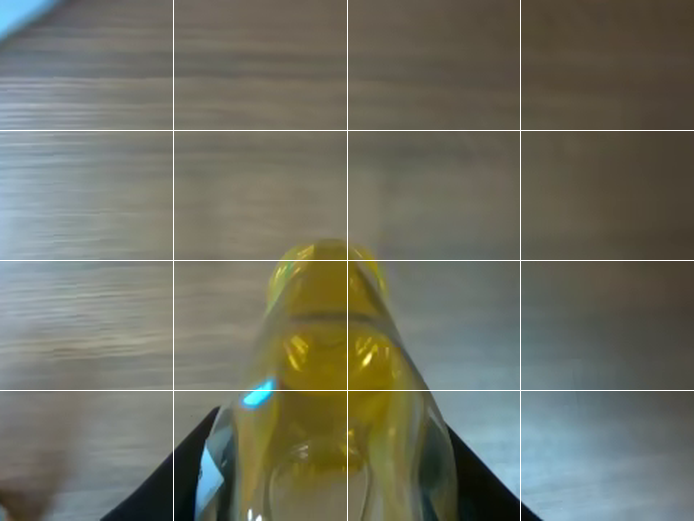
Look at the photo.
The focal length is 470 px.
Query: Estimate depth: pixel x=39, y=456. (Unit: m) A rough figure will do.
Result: approx. 0.26 m
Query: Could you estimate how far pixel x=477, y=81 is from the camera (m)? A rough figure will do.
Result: approx. 0.28 m
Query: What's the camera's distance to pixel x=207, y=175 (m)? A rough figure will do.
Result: approx. 0.26 m
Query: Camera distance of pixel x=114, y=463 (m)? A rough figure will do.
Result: approx. 0.27 m
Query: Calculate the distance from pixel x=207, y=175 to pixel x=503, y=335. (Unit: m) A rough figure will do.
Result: approx. 0.21 m
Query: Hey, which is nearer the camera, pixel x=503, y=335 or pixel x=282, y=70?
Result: pixel x=282, y=70
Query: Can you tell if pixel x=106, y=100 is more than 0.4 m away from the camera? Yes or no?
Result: no
